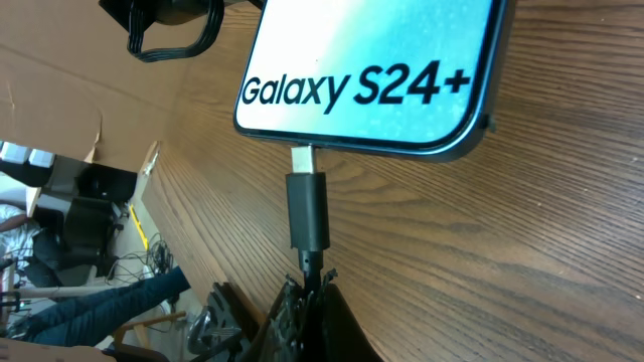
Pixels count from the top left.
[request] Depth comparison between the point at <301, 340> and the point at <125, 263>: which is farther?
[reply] the point at <125, 263>
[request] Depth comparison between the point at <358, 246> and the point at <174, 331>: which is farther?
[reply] the point at <174, 331>
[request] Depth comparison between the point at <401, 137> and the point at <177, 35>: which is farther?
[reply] the point at <177, 35>
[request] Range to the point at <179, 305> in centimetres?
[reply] 215.0 centimeters
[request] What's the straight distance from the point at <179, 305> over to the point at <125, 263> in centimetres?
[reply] 113.8 centimeters
